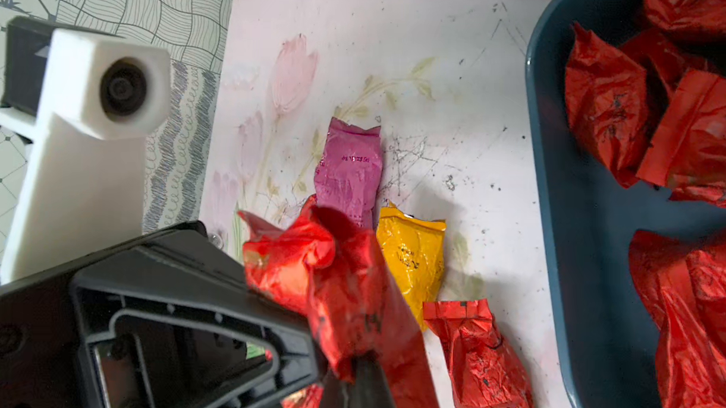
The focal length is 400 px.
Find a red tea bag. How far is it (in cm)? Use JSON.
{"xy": [488, 375], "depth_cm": 27.3}
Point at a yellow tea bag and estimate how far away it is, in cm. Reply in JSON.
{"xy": [409, 238], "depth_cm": 32.5}
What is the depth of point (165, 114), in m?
0.158
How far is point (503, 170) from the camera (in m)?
0.313
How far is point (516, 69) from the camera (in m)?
0.315
